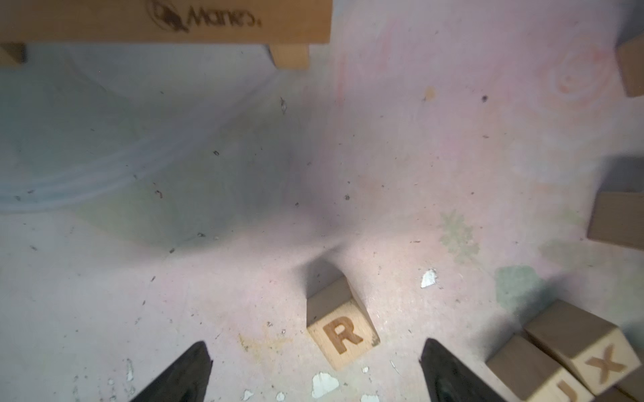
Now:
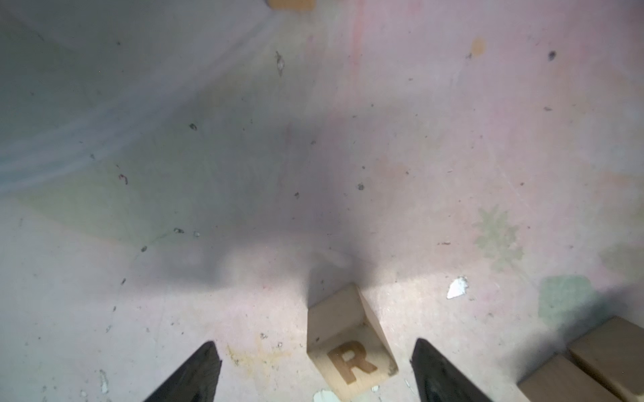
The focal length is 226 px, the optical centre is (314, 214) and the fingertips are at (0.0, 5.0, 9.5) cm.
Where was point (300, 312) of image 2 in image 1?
[300, 302]
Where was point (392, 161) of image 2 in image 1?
[371, 177]
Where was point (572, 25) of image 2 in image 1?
[498, 78]
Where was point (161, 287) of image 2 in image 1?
[185, 283]
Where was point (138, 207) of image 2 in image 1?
[169, 216]
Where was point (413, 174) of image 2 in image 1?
[387, 186]
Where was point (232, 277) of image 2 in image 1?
[244, 273]
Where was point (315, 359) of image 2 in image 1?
[313, 333]
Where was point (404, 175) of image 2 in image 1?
[380, 188]
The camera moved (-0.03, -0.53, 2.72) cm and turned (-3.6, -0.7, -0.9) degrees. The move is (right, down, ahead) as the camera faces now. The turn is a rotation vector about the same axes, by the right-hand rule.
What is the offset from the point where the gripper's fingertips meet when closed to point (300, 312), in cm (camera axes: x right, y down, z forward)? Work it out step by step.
In image 1: (300, 302)
Lens distortion: small
Without the rotation = (300, 302) rotated by (3.6, 0.7, 0.9) degrees = (302, 286)
Disparity in y = 286 − 312 = -26 px
Pixels from centre = 286 − 214 = 72 px
Depth = (focal length × move down − pixels from centre × move ahead) ÷ disparity = (226 × (-0.53) − 72 × 2.72) ÷ (-26) = (-119.78 − 195.84) ÷ (-26) = -315.62 ÷ (-26) = 12.1 cm
Right of the camera ≈ -0.8 cm
Down from the camera ≈ 5.0 cm
Offset = (right, down, depth) − fingertips = (-0.8, 5.0, 12.1) − (0.0, 5.0, 9.5) = (-0.8, 0.0, 2.6) cm
Would closing now pinch that exact spot? no
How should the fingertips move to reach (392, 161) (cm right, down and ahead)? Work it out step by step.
In image 1: (371, 177)
Lens distortion: small
Without the rotation = (371, 177) rotated by (3.6, 0.7, 0.9) degrees = (375, 163)
Disparity in x = 375 − 392 = -17 px
Pixels from centre = 375 − 314 = 61 px
Depth = (focal length × move right − pixels from centre × move ahead) ÷ disparity = (226 × (-0.03) − 61 × 2.72) ÷ (-17) = (-6.78 − 165.92) ÷ (-17) = -172.7 ÷ (-17) = 10.2 cm
Right of the camera ≈ 3.5 cm
Down from the camera ≈ -2.2 cm
Offset = (right, down, depth) − fingertips = (3.5, -2.2, 10.2) − (0.0, 5.0, 9.5) = (3.5, -7.2, 0.7) cm
Would closing now pinch that exact spot? no
